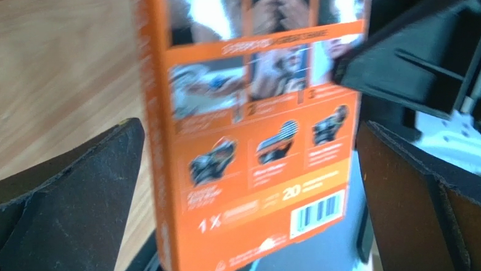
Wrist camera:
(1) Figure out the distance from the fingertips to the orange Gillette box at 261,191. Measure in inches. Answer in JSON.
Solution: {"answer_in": 1.3}
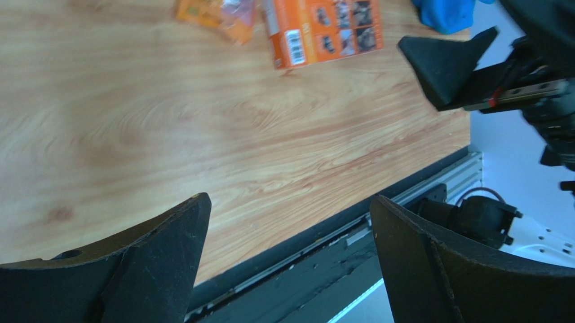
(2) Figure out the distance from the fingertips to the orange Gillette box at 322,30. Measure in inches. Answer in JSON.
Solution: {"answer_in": 10.3}
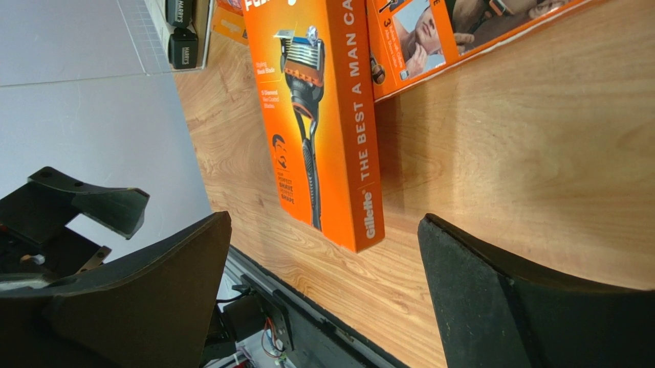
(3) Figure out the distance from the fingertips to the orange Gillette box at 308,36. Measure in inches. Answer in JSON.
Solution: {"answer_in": 3.7}
